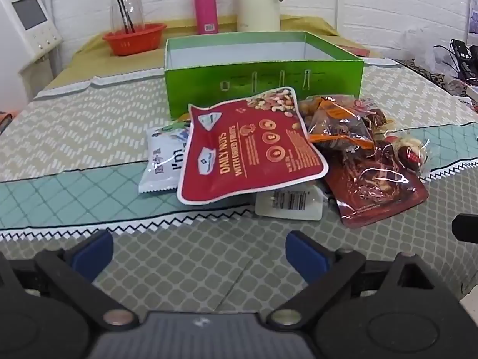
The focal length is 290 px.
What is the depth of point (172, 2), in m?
0.787
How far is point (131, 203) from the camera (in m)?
0.251
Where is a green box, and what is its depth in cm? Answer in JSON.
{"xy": [209, 70], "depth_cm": 33.4}
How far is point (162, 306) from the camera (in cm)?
16.5
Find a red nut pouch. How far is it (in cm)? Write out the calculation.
Location: (249, 145)
Endpoints: (185, 157), (306, 131)
Apparent size = √((306 − 185)² + (157 − 131)²) = 124 px
Actual size ≈ 10.8 cm
Depth = focal length × actual size / apparent size = 290 × 10.8 / 124 = 25.3 cm
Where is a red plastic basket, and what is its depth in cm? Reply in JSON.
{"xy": [125, 44], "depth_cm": 68.6}
